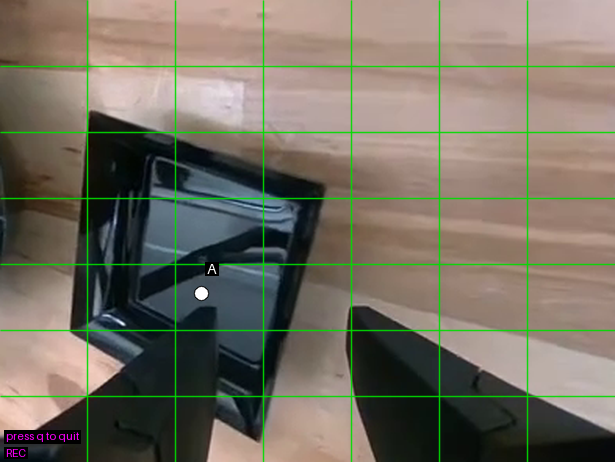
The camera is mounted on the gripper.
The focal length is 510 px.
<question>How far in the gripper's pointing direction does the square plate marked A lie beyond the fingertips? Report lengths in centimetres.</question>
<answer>Approximately 2 cm.</answer>
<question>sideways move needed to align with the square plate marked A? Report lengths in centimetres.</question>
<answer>2 cm left.</answer>
